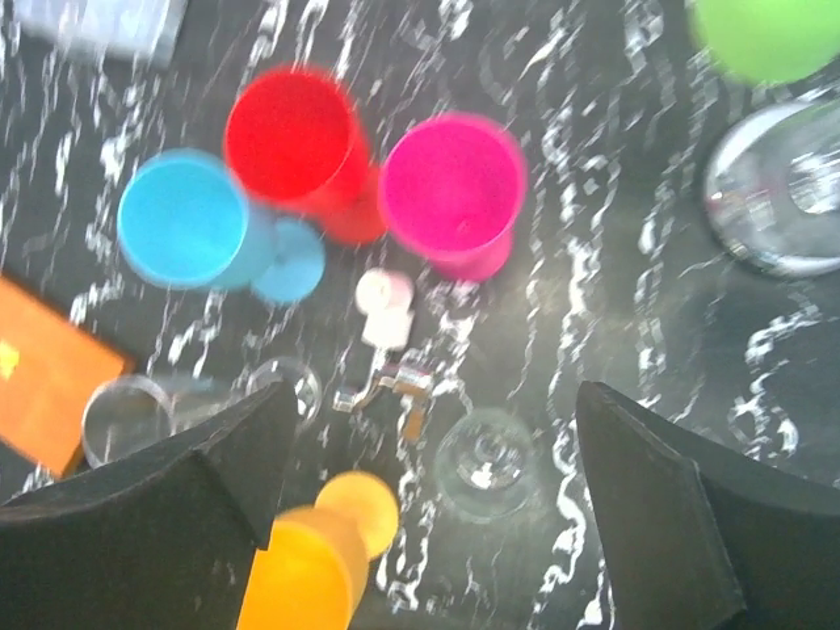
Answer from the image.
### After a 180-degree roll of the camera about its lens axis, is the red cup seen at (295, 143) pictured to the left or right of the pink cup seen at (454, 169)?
Right

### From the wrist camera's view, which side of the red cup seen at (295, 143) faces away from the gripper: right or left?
Left

